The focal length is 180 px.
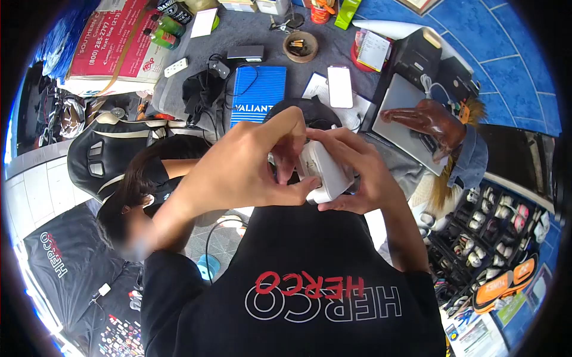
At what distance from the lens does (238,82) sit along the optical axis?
545mm

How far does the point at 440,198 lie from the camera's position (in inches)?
20.61

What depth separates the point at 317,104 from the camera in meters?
0.566

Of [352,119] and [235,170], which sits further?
[352,119]

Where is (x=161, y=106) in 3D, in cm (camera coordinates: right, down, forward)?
(-54.0, -31.2, 61.1)

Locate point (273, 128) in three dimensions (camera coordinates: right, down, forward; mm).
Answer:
(-12, -44, 155)

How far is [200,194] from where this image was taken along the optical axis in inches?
6.55

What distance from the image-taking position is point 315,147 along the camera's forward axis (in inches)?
7.37

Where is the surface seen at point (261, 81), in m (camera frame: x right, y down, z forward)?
(-0.083, -0.321, 0.537)

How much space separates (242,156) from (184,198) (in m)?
0.083

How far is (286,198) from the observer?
168 mm

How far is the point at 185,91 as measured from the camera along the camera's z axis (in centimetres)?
54.2

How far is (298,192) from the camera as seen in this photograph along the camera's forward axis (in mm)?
169

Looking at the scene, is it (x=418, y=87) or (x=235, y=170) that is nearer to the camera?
(x=235, y=170)

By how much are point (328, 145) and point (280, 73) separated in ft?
1.493

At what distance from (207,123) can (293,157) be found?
559mm

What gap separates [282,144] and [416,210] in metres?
1.672

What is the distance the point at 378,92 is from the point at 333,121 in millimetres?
189

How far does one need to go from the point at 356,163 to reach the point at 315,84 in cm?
45.9

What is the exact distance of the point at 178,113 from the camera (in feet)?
2.033
